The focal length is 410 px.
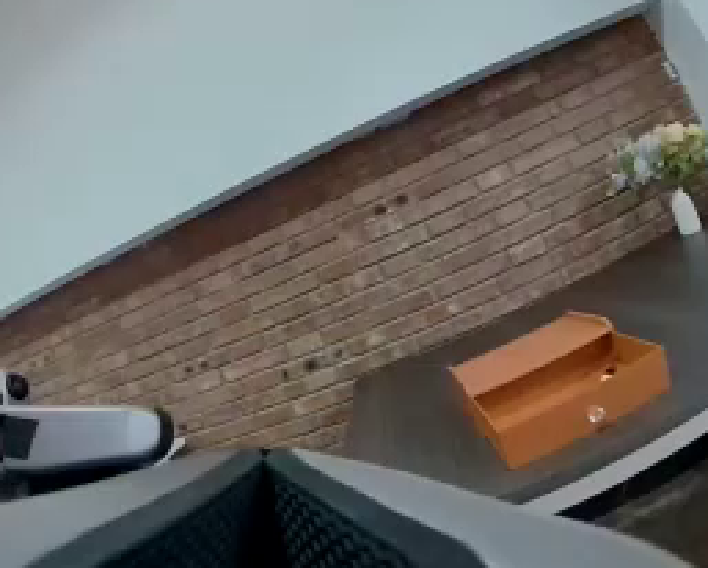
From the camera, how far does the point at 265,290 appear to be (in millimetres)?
1252

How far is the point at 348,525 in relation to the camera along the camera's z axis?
7.7 cm

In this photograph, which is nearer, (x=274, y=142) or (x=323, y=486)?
(x=323, y=486)

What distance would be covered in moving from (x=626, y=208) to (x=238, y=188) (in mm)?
1161

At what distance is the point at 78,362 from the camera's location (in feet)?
4.253

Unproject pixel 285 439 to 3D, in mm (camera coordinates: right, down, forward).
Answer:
(-205, 493, 1265)

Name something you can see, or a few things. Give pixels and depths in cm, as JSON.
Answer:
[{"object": "box", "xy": [560, 381], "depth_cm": 60.4}]

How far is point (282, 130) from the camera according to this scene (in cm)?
111.1

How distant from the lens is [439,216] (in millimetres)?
1217

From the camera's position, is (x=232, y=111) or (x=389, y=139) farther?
(x=389, y=139)

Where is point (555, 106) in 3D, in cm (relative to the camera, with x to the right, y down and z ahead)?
(62.6, -52.3, 118.3)

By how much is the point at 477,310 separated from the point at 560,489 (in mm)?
805

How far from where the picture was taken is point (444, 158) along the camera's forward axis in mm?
1208

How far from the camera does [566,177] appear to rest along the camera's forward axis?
1.193 metres

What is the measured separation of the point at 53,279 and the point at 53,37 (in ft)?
3.006

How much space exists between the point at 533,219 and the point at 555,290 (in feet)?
0.707

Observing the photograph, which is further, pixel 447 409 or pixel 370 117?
pixel 370 117

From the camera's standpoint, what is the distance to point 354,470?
0.101m
